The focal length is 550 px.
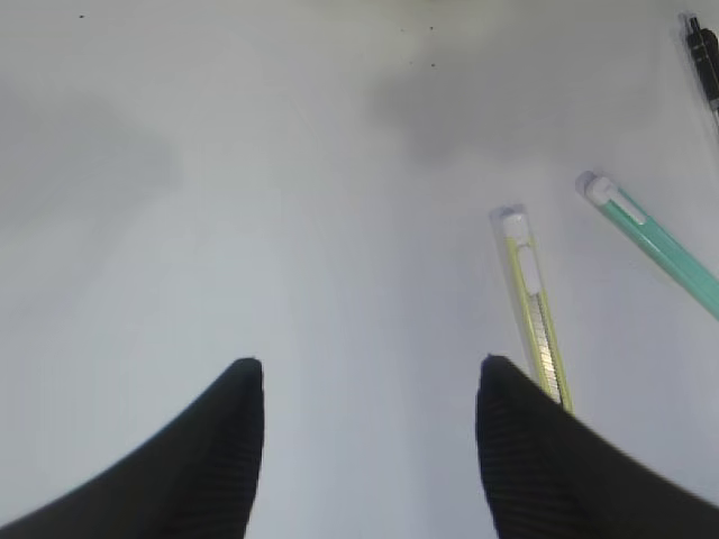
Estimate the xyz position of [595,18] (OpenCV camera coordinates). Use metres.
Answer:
(0.143, -0.141, 0.337)

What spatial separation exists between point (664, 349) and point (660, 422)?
0.045 m

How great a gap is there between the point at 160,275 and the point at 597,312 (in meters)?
0.259

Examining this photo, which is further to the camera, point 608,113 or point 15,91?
point 608,113

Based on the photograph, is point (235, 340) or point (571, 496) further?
point (235, 340)

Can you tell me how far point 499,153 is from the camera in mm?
331

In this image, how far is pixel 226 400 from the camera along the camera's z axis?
0.317ft

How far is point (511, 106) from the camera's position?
33.2cm

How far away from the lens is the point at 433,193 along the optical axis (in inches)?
12.89

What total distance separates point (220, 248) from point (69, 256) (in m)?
0.081

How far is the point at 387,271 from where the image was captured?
32.5 cm

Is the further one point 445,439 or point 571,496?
point 445,439

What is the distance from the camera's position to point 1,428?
11.96 inches

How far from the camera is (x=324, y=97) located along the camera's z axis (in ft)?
1.052

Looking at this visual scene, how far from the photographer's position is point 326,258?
1.053 feet

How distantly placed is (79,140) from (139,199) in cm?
4.5

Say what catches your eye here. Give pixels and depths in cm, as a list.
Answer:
- teal knife (657,240): 33.3 cm
- pen (704,51): 33.6 cm

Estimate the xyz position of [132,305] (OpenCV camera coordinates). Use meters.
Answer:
(-0.127, 0.031, 0.310)
